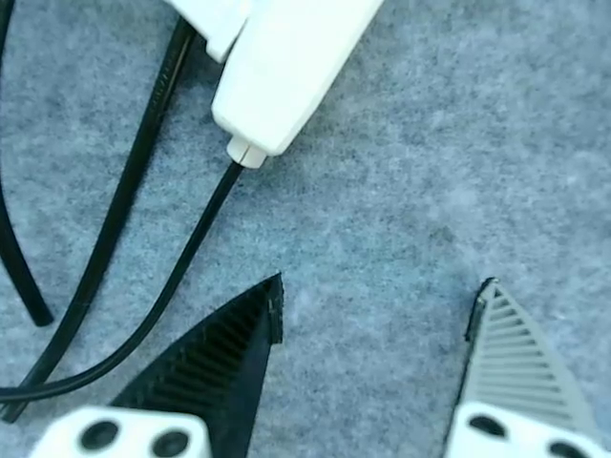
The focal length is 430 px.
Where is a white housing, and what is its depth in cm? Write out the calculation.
Location: (286, 67)
Edges: (238, 36), (327, 92)
Apparent size = √((327 - 238)² + (92 - 36)²) = 105 px
Actual size ≈ 2.1 cm
Distance = focal length · actual size / apparent size = 430 · 2.1 / 105 = 8.6 cm
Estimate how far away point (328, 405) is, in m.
0.13
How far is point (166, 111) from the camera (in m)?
0.12
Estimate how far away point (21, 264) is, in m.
0.12
